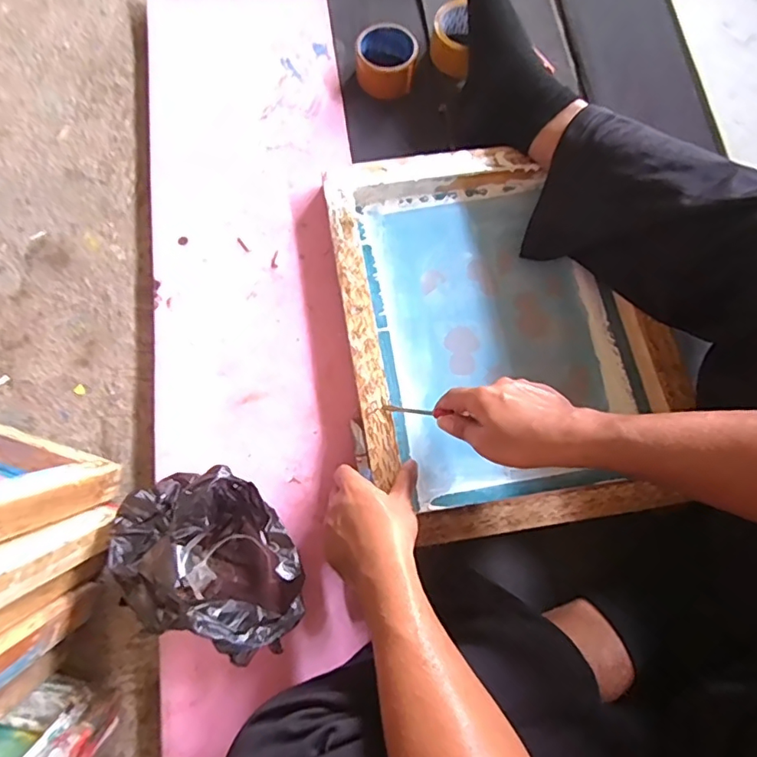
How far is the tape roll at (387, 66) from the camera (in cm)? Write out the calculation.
Endpoints: (387, 23), (387, 100)
Physical size ~ 10.9 cm
Apparent size = 100 - 23 = 77 px
Focal length ~ 520 px
Distance = focal length * physical size / apparent size = 520 * 10.9 / 77 = 73.6 cm
